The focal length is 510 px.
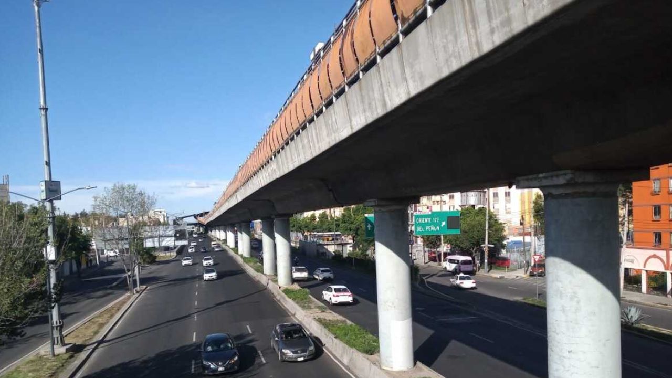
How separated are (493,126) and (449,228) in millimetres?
28733

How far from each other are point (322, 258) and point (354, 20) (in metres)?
66.0

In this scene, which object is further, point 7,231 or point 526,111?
point 7,231

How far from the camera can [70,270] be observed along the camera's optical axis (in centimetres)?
6531

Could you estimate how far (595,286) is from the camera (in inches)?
354

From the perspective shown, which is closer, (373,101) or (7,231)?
(373,101)

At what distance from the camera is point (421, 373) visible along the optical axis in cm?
1561

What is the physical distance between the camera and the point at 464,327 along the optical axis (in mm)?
25219

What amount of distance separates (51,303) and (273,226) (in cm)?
3045

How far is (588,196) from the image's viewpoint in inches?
362

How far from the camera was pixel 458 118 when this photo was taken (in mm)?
9633

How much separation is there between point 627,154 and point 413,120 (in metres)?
3.67

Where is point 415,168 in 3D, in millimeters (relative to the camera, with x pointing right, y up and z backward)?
(2208, 561, -14203)

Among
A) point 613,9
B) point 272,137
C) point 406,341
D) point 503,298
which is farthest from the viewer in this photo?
point 503,298

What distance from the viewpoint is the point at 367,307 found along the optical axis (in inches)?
1224

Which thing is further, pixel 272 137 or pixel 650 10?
pixel 272 137

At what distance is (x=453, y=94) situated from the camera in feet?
26.0

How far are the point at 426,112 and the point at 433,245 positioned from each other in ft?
202

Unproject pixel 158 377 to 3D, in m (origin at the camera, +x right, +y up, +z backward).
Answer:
(-5.93, -6.30, -17.08)

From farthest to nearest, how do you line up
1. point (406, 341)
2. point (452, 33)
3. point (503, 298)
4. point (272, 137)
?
1. point (503, 298)
2. point (272, 137)
3. point (406, 341)
4. point (452, 33)

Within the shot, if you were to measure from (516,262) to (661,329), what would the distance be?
34.3 m

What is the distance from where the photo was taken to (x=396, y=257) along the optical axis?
1673 centimetres

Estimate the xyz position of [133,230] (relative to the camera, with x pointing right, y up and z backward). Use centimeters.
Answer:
(-1763, -363, -4456)
